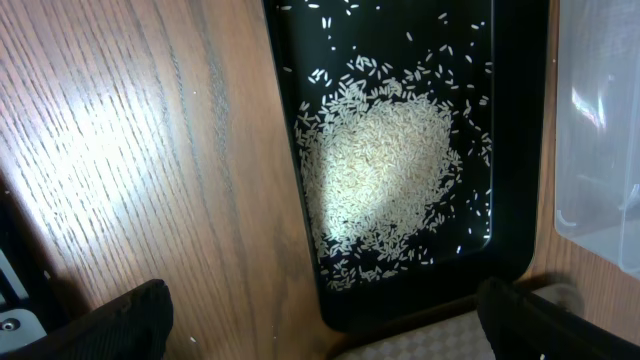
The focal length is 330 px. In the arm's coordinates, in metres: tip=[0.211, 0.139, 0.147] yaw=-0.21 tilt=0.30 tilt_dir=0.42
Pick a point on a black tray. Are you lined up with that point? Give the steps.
Black tray: pixel (356, 308)
Spot straight below the gripper: (269, 169)
Error right in the image ≈ 0.068 m
Error up in the image ≈ -0.124 m
Image right, in the arm's axes = (cos(yaw), sin(yaw)) = (cos(-0.21), sin(-0.21)) = (0.978, -0.208)
Image up, in the arm's axes = (-sin(yaw), cos(yaw)) = (0.208, 0.978)
Move = error right × image right + error up × image up = 0.068 × (0.978, -0.208) + (-0.124) × (0.208, 0.978) = (0.041, -0.135) m
Goal = tip + move = (0.211, 0.139) + (0.041, -0.135) = (0.252, 0.004) m
Length of the move = √(0.041² + (-0.135)²) = 0.141 m
Lined up (within 0.02 m)? 0.141 ≥ 0.02, so no
